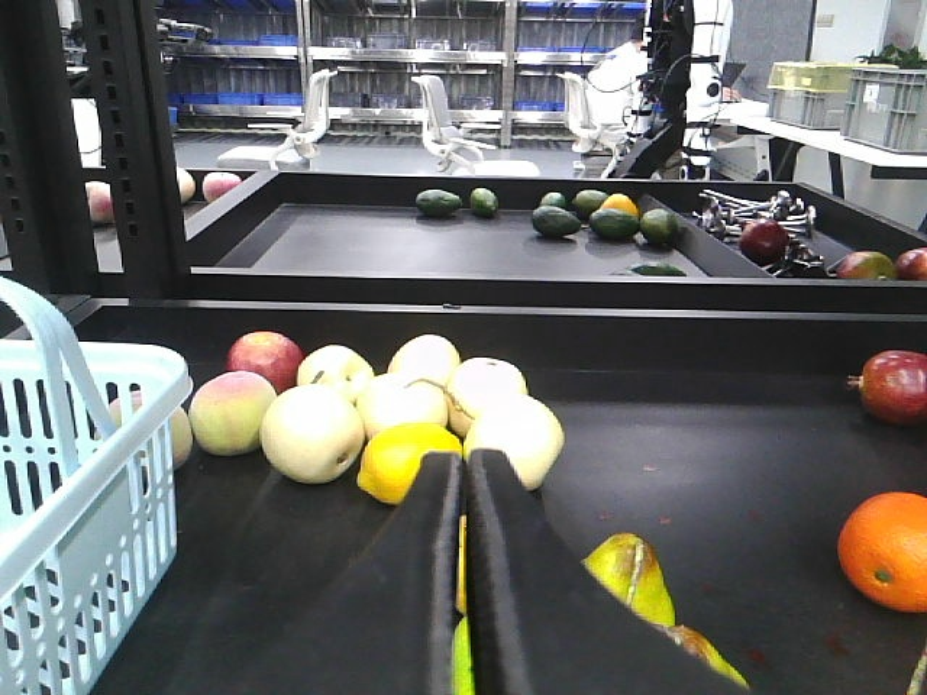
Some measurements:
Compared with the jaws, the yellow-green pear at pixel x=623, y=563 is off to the right.
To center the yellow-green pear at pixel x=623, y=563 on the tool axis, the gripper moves 9.5 centimetres right and 20.3 centimetres down.
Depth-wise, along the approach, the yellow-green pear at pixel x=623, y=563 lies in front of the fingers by 23.1 centimetres.
